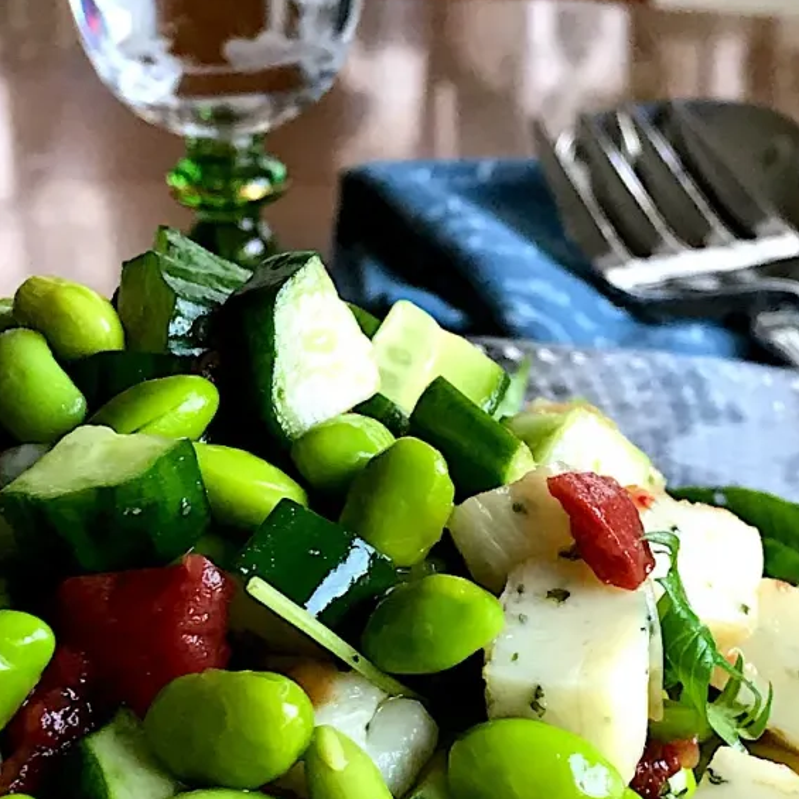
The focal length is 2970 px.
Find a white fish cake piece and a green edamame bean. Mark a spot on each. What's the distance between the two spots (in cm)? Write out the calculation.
White fish cake piece: at (573, 656), depth ≈ 30.7 cm
Green edamame bean: at (536, 779), depth ≈ 29.6 cm
Offset in the image plane ≈ 1.3 cm
Depth offset = 30.7 - 29.6 = 1.1 cm
Total distance = sqrt(offset in the image plane^2 + depth offset^2) = sqrt(1.3^2 + 1.1^2) = 1.7 cm
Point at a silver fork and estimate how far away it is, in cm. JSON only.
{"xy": [666, 228], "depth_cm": 51.6}
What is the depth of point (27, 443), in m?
0.32
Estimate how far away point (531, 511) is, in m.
0.32
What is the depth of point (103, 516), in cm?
29.8
